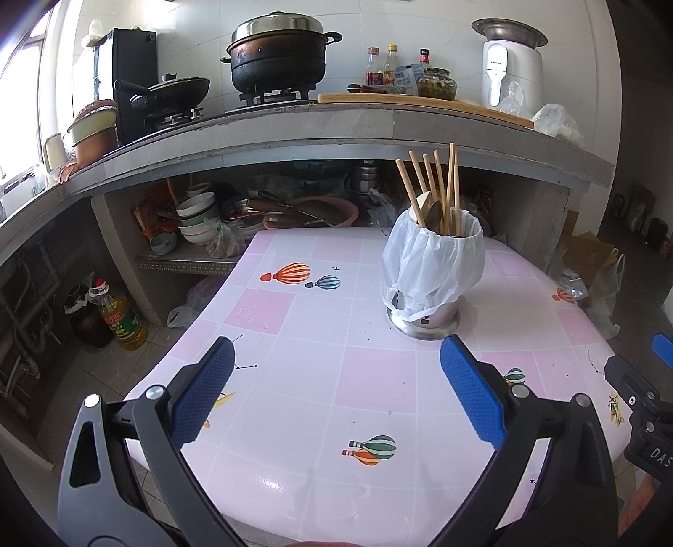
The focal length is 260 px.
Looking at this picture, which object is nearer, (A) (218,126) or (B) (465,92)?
(A) (218,126)

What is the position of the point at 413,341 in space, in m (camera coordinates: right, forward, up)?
(0.109, 0.353, -0.106)

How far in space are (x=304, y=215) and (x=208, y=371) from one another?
0.687 meters

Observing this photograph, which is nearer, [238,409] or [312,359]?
[238,409]

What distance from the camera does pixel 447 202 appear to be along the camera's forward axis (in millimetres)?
320

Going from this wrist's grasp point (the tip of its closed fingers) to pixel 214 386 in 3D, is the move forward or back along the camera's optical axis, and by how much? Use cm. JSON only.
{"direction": "back", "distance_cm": 4.4}

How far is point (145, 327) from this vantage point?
93.7cm

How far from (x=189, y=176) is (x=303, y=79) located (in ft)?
2.681

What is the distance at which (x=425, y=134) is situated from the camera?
404mm

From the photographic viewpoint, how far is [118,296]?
0.798 metres

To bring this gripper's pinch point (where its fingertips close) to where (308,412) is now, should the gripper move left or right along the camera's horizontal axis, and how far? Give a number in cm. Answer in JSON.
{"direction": "left", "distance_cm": 3.5}

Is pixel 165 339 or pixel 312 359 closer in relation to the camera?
pixel 312 359

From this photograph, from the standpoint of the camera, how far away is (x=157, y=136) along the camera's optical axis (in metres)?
0.441

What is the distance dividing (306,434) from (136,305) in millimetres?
1135

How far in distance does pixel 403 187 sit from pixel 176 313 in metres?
1.088

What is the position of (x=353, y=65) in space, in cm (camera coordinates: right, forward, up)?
(5.7, 75.4, 76.1)

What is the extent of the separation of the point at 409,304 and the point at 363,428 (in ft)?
0.548

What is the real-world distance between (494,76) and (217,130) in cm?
77.9

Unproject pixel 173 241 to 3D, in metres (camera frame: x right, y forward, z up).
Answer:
(-0.597, 0.793, 0.096)

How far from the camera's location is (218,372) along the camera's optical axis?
91mm

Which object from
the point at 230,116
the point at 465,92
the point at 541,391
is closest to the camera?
the point at 541,391

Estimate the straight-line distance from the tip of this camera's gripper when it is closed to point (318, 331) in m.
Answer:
0.253

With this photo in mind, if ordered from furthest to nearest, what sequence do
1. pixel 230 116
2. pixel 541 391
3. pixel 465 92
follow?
pixel 465 92 → pixel 230 116 → pixel 541 391

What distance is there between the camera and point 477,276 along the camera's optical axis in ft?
0.967

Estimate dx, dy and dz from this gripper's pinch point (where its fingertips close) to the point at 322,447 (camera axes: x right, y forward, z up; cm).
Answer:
(-1.7, 9.9, -15.9)

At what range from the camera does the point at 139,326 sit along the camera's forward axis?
2.862 feet

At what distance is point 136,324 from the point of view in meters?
0.855
